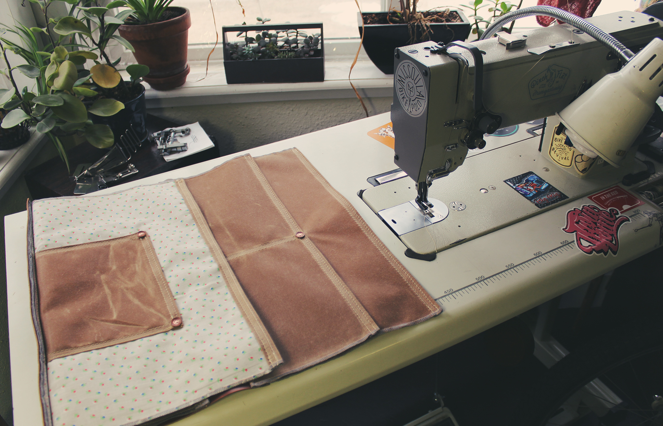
Test: the terracotta flower pot at [161, 49] width greater than 30 cm? Answer: no
The black ceramic planter at [401, 37] and the ruler scale on table at [514, 269]: which one is nearer to the camera? Answer: ruler scale on table
Camera distance of the instruction paper at [191, 141] (cm)? Leave out the unit. Answer: 109.4
What would the black ceramic planter at [401, 37] measure tip to tip (cm)? Leave out the unit. Answer: 24.4
